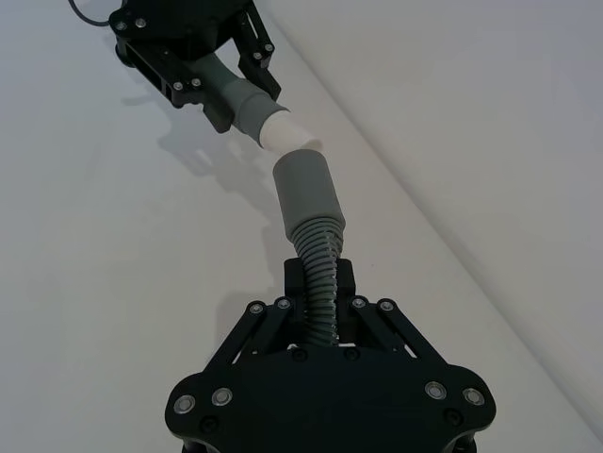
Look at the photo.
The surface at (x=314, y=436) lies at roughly 0.09 meters from the camera.
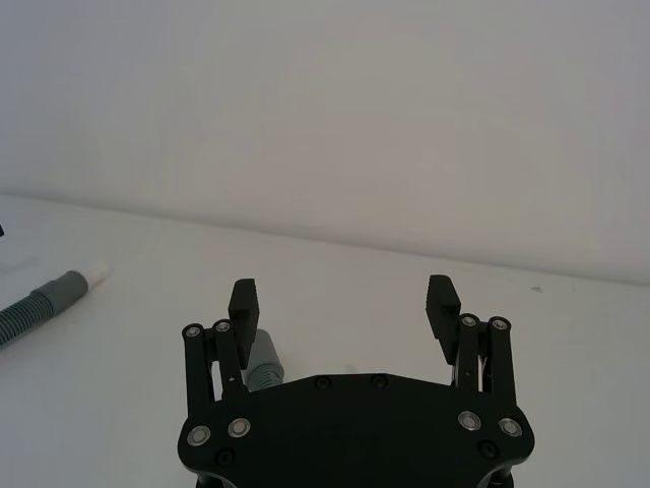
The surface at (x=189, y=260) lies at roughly 0.42 meters from the camera.
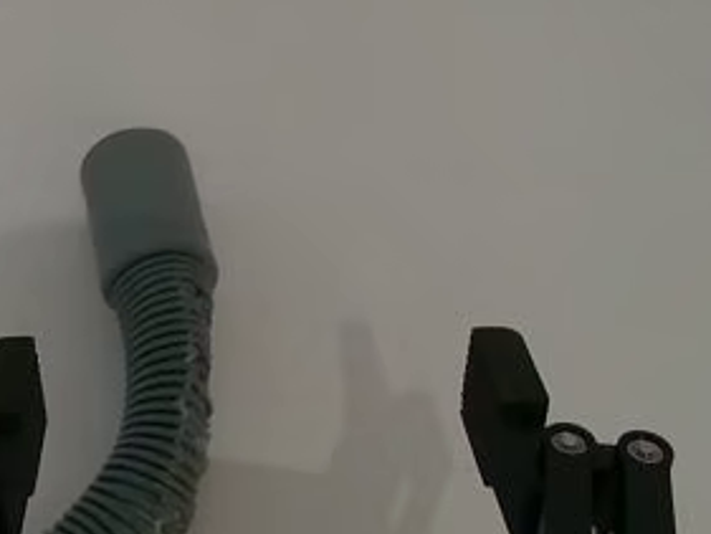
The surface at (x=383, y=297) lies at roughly 0.26 meters from the camera.
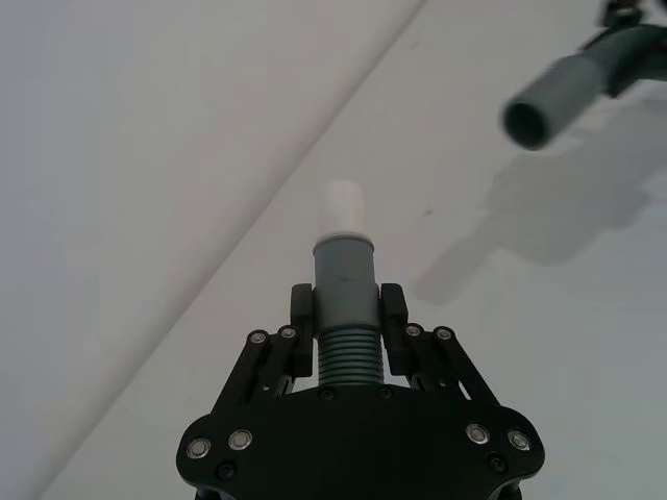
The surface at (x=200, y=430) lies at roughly 0.10 meters from the camera.
